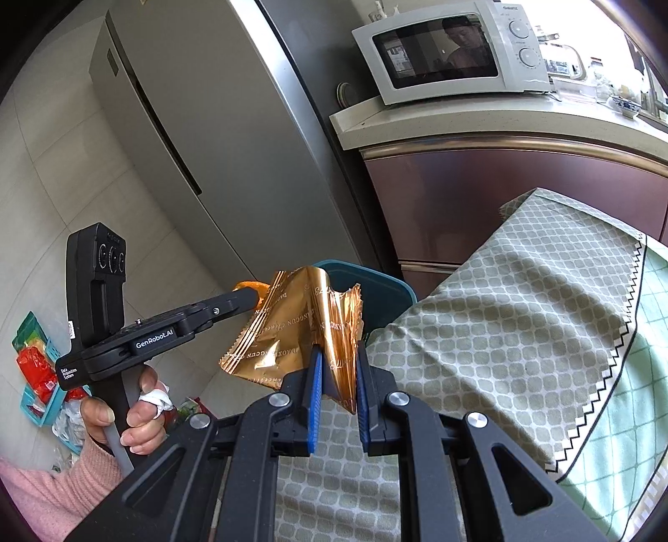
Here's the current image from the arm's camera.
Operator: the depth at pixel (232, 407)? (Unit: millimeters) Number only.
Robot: 1122
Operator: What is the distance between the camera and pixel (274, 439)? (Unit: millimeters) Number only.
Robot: 66
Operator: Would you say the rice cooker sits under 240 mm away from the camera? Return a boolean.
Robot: can't see any rice cooker
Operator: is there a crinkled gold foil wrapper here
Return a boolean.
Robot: true
